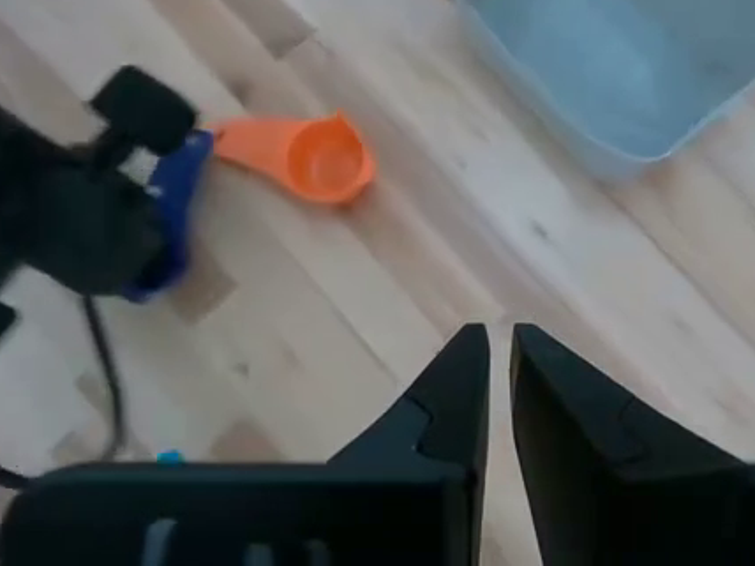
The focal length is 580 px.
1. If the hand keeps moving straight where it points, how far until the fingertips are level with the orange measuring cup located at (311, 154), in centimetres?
About 32.7 centimetres, forward only.
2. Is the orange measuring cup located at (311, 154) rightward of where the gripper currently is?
no
